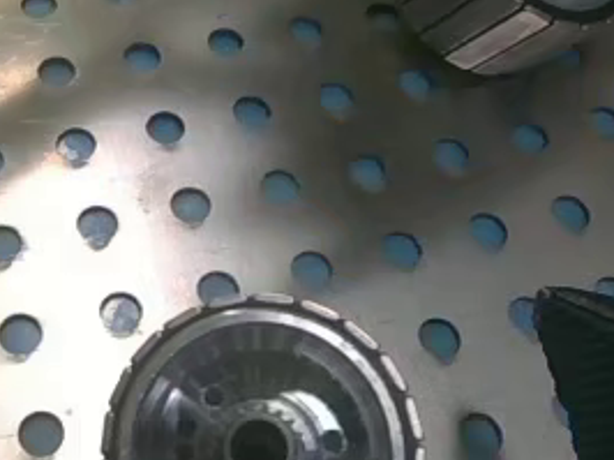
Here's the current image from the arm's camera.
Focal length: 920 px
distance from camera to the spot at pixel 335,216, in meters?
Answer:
It's roughly 0.146 meters from the lens.
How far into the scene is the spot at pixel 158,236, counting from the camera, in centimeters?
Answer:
That's 13.8 centimeters.
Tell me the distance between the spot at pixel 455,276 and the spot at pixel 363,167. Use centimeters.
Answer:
The distance is about 2.3 centimeters.
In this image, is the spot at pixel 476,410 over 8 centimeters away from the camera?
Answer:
yes
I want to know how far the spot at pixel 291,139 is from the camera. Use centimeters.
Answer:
15.2 centimeters or so.
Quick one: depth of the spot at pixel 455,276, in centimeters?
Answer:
14.6 centimeters, roughly.
